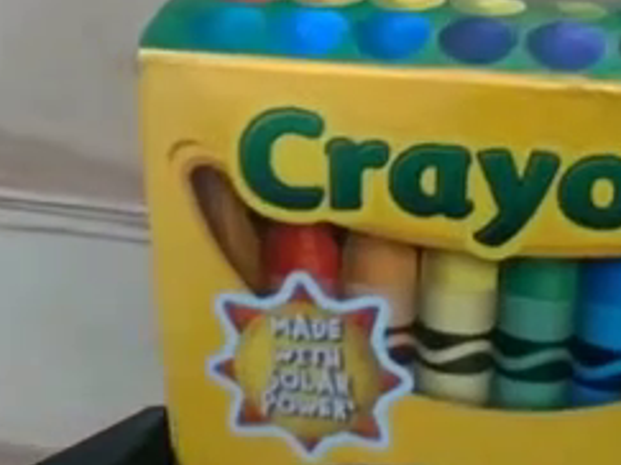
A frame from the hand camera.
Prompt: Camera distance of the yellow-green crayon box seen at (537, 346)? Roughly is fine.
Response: Depth: 81 millimeters.

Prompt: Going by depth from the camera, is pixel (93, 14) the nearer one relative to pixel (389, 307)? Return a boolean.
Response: false

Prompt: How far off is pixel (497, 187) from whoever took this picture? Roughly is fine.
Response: Around 77 millimeters.

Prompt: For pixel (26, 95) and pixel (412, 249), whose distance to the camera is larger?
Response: Pixel (26, 95) is the more distant one.

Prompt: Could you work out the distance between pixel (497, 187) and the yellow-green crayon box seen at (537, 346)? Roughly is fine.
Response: roughly 17 millimeters

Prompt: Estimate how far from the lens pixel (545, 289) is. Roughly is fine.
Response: 79 millimeters, roughly.

